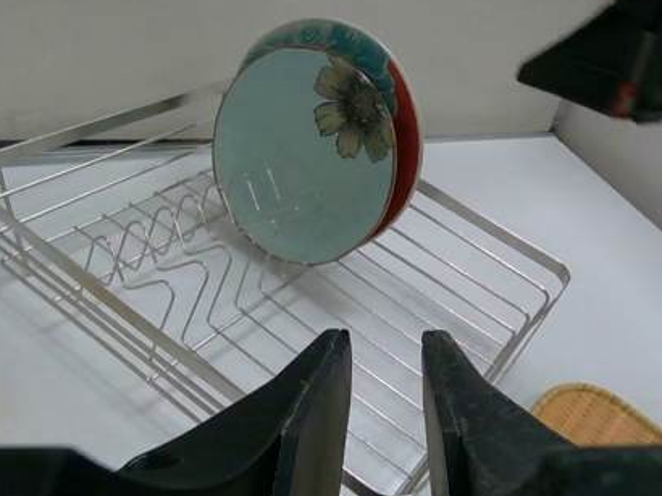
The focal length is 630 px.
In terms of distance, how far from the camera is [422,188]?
73.6 cm

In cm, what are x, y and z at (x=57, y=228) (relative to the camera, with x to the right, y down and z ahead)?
(-25.1, -1.7, 61.9)

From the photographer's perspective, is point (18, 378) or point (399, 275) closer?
point (18, 378)

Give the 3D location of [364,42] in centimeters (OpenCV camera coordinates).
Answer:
(3.0, -17.5, 54.7)

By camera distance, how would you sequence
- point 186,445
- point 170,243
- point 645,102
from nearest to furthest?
point 186,445
point 645,102
point 170,243

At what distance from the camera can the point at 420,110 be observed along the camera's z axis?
0.92 m

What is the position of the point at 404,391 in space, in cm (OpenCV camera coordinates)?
(6.5, 12.6, 54.7)

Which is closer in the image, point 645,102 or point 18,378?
point 645,102

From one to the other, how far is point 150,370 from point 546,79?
366mm

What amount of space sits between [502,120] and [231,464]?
1.01 metres

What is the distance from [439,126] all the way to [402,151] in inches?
17.38

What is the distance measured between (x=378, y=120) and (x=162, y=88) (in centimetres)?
30.2

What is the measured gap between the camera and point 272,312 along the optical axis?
1.939 feet

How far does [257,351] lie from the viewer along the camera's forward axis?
0.55 m

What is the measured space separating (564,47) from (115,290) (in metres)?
0.41

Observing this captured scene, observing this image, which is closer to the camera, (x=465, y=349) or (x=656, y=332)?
(x=465, y=349)

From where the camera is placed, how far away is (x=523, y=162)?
93.4cm

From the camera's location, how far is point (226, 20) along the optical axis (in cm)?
71.6

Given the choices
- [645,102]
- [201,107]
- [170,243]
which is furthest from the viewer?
[201,107]

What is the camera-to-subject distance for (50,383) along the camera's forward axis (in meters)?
0.49

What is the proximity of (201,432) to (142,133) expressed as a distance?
71.6 centimetres

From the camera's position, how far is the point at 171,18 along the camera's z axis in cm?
69.0

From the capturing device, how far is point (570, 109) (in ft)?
3.46
